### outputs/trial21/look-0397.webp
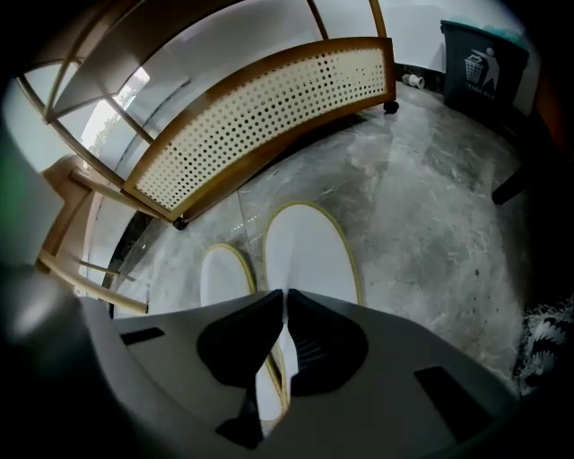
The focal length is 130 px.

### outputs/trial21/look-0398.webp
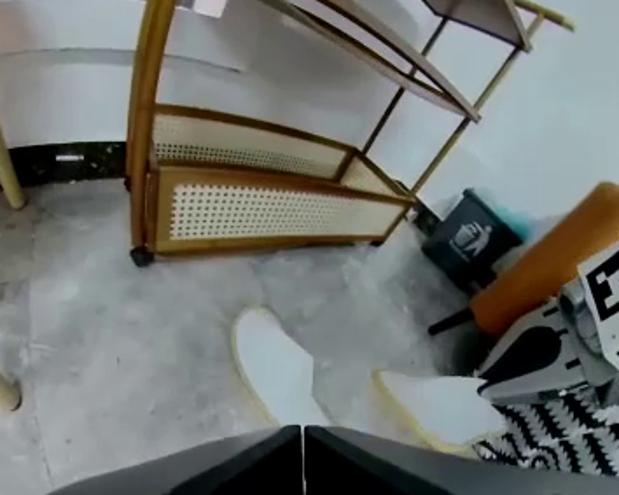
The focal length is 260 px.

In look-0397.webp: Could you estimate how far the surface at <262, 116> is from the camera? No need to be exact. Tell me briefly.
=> I'd say 19 cm.
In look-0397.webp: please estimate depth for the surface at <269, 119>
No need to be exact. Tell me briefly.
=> Roughly 20 cm from the viewpoint.
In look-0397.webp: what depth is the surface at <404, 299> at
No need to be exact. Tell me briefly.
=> Estimated at 11 cm.
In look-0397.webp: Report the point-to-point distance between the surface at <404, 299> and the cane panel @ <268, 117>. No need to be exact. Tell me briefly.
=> Around 32 cm.
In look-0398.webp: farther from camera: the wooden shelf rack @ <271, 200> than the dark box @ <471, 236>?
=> no
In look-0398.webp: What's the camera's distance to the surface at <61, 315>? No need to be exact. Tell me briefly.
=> 29 cm or so.
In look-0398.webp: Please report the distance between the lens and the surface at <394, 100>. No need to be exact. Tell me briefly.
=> It's 75 cm away.
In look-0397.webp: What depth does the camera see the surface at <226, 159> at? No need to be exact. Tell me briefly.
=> Depth: 23 cm.
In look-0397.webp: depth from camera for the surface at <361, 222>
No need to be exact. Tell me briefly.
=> 16 cm, roughly.
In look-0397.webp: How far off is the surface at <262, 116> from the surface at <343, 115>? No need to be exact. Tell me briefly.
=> approx 16 cm
